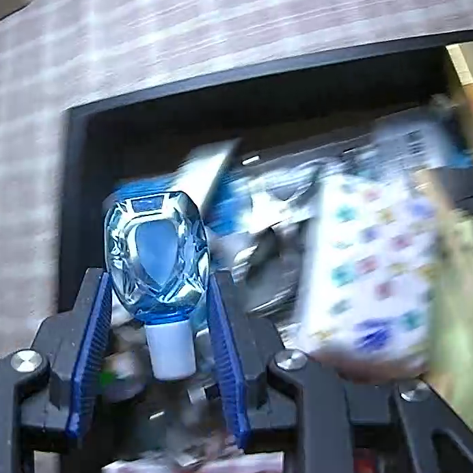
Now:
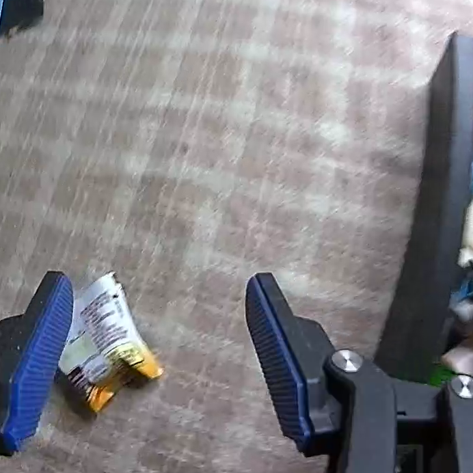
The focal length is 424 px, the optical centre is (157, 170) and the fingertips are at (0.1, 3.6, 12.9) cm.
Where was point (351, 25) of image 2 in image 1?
[50, 122]
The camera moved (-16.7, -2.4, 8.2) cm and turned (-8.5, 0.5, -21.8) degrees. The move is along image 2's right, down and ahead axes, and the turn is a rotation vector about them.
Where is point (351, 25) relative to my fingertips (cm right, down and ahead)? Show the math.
In image 1: (50, 122)
Lens distortion: too large to triangulate
Estimated depth: about 21.4 cm
Right of the camera: about 11.1 cm
Down from the camera: about -8.3 cm
Offset = (right, down, depth) - fingertips = (11.1, -8.3, 21.4) - (0.1, 3.6, 12.9) = (11.0, -11.9, 8.5) cm
Between the fingers? no
